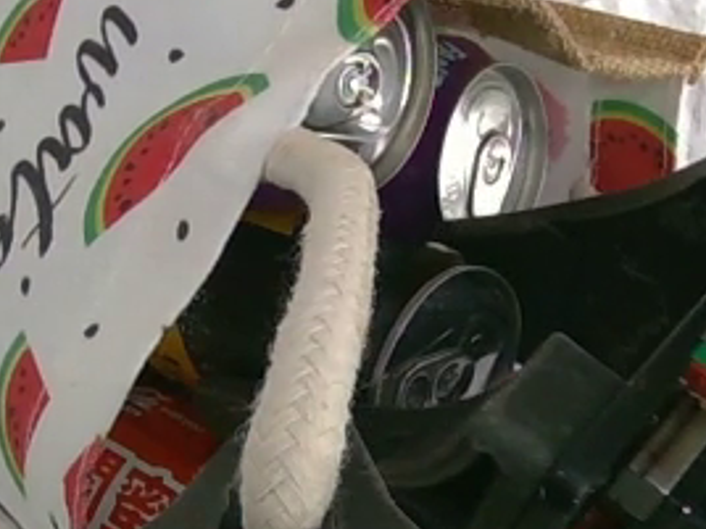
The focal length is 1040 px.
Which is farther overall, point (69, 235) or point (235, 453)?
point (69, 235)

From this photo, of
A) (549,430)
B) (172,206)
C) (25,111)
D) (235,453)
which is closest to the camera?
(235,453)

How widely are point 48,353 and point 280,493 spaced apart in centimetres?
10.0

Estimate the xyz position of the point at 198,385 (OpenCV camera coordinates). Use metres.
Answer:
(-0.038, 0.030, 0.251)

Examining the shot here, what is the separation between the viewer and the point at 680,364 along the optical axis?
0.537ft

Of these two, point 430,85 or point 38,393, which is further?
point 430,85

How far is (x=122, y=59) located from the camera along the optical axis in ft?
0.721

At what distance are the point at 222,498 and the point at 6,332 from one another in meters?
0.115

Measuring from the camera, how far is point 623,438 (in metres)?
0.157

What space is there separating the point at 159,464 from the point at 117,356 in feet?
0.235

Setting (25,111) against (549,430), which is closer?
(549,430)

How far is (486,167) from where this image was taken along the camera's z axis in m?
0.280

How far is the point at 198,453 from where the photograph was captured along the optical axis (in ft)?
0.800

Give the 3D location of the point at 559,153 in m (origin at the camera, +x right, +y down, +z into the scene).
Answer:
(0.061, -0.033, 0.309)

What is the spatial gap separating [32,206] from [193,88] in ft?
0.150

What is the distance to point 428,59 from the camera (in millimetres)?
245

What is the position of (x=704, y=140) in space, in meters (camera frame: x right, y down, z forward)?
(0.234, -0.082, 0.693)

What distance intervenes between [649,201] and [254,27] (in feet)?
0.285

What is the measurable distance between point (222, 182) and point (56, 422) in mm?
53

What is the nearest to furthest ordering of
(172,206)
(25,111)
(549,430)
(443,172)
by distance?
(549,430) < (172,206) < (25,111) < (443,172)

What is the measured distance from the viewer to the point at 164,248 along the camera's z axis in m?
0.182

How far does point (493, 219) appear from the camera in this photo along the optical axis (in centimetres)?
24.6

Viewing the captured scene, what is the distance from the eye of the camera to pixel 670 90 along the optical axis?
0.274 meters
